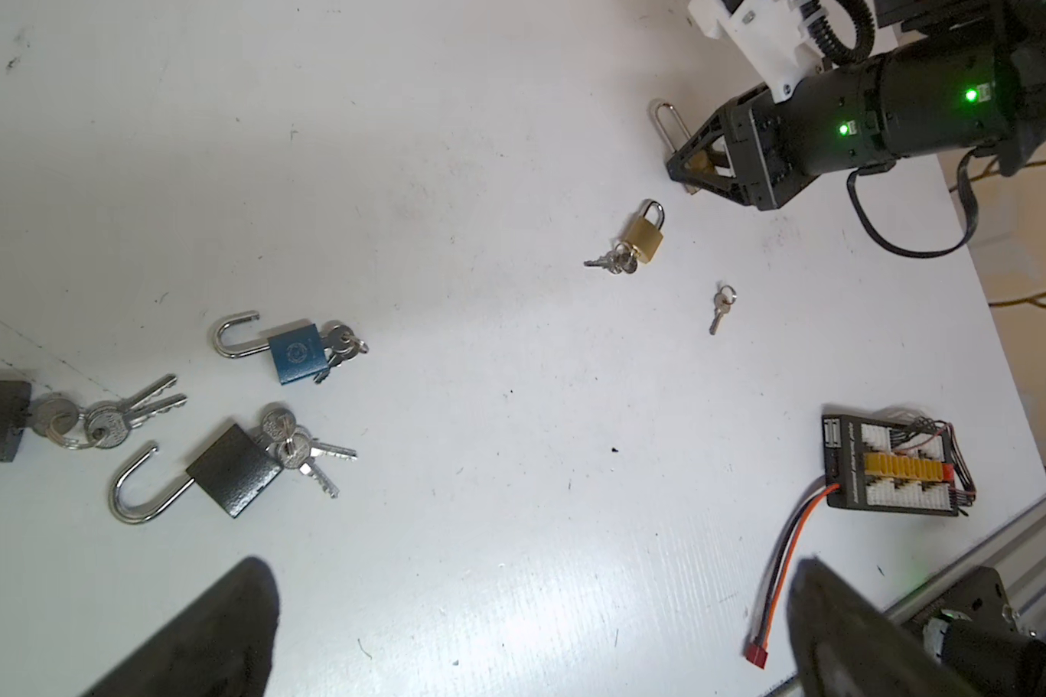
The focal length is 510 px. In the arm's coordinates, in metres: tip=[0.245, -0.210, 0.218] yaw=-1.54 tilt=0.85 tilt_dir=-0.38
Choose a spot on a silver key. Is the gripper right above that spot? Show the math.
Silver key: pixel (110, 420)
Spot straight below the gripper: (368, 510)
Offset right in the picture ≈ -0.119 m
Offset up in the picture ≈ 0.041 m
Picture right, in the arm's axes = (cos(yaw), sin(yaw)) = (cos(-1.54), sin(-1.54)) = (0.031, -1.000)
Picture up, in the arm's axes = (-sin(yaw), cos(yaw)) = (1.000, 0.031)
Move = offset right * picture right + offset up * picture up = -0.119 * (0.031, -1.000) + 0.041 * (1.000, 0.031) = (0.037, 0.120) m
New position = tip + move = (0.245, -0.210) + (0.037, 0.120) = (0.282, -0.090) m
Length of the move = sqrt(0.037^2 + 0.120^2) = 0.126 m
Lined up (within 0.02 m)? 0.126 >= 0.02, so no
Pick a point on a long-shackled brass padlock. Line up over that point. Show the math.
Long-shackled brass padlock: pixel (646, 232)
Spot straight below the gripper: (368, 510)
Offset right in the picture ≈ 0.179 m
Offset up in the picture ≈ 0.174 m
Picture right, in the arm's axes = (cos(yaw), sin(yaw)) = (cos(-1.54), sin(-1.54)) = (0.031, -1.000)
Picture up, in the arm's axes = (-sin(yaw), cos(yaw)) = (1.000, 0.031)
Move = offset right * picture right + offset up * picture up = 0.179 * (0.031, -1.000) + 0.174 * (1.000, 0.031) = (0.180, -0.174) m
New position = tip + move = (0.245, -0.210) + (0.180, -0.174) = (0.425, -0.384) m
Length of the move = sqrt(0.180^2 + (-0.174)^2) = 0.250 m
Lined up to begin with (within 0.02 m)? 0.250 >= 0.02, so no
